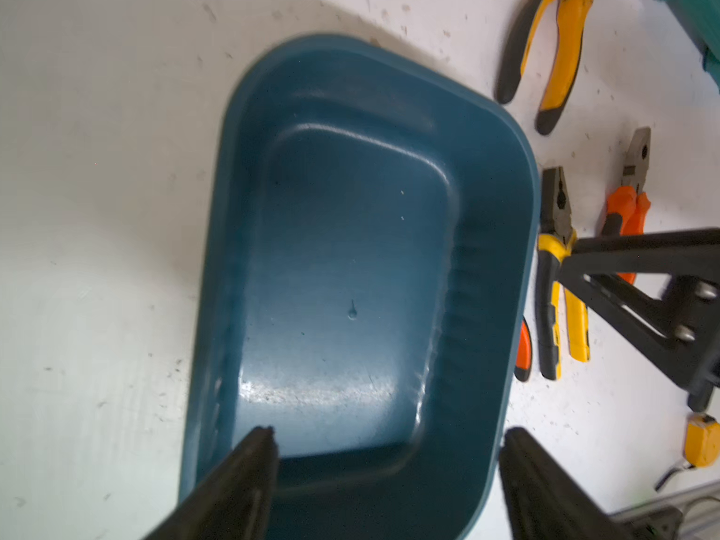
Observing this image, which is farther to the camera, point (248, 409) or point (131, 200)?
point (248, 409)

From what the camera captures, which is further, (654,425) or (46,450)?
(654,425)

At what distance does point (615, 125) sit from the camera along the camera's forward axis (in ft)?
0.904

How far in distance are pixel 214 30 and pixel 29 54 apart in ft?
0.250

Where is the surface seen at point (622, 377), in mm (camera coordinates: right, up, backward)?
(296, -113, -327)

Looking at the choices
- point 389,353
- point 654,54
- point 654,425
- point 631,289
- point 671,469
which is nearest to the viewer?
point 631,289

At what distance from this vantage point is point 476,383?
198 mm

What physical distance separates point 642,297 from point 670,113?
0.284 meters

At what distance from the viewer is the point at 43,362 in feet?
0.538

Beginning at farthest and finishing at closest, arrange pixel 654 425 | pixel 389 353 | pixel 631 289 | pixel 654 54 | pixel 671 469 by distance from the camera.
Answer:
pixel 671 469, pixel 654 425, pixel 654 54, pixel 389 353, pixel 631 289

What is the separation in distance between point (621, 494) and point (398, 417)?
0.349 m

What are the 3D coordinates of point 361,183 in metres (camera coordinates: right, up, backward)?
(0.002, 0.052, -0.200)

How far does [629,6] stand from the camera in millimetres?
263

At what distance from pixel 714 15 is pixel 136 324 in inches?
20.30

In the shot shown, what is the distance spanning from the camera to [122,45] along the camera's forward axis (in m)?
0.158

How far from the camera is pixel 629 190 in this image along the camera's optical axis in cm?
27.0

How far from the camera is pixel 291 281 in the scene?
0.193 metres

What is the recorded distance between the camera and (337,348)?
0.684ft

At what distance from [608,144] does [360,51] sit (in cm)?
28.2

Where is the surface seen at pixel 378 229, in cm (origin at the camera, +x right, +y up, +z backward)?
(1.3, 2.5, -20.8)

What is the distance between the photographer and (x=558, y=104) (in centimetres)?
23.7

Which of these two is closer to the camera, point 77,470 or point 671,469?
point 77,470

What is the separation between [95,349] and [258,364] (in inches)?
3.01
